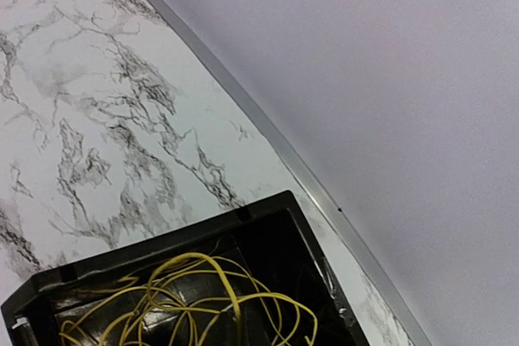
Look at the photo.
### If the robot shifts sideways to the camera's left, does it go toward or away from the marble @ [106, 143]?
toward

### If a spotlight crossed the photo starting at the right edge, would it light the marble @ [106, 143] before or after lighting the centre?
after

